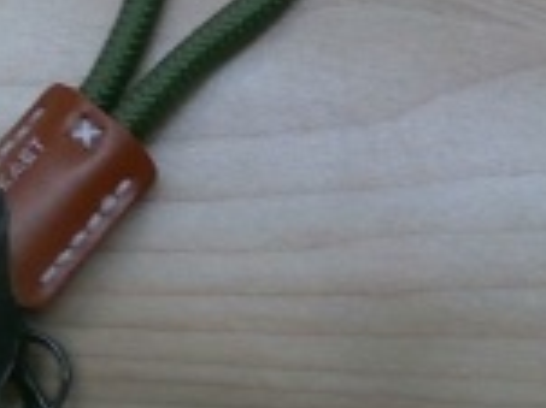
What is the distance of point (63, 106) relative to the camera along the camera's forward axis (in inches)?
5.09

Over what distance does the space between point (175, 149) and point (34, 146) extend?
2.6cm

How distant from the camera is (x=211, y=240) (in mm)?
140

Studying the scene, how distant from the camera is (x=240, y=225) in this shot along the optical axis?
141mm

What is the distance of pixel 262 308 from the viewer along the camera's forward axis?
0.140 metres

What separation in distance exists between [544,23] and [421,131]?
3.2 cm

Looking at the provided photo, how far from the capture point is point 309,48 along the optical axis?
14.6 centimetres

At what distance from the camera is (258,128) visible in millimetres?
143

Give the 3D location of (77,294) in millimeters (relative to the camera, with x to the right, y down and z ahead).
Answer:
(-34, 16, 137)

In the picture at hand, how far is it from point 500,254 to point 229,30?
0.207ft

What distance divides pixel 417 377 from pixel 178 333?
0.140 ft

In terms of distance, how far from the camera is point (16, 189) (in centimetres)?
12.6

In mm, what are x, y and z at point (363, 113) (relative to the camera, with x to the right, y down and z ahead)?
(16, -17, 145)

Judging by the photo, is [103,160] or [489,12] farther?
[489,12]

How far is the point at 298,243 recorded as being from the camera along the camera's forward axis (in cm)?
14.1

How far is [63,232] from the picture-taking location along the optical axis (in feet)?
0.413

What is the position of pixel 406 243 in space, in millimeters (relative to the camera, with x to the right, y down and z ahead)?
(24, 7, 143)

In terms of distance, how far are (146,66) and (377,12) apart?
0.044 meters
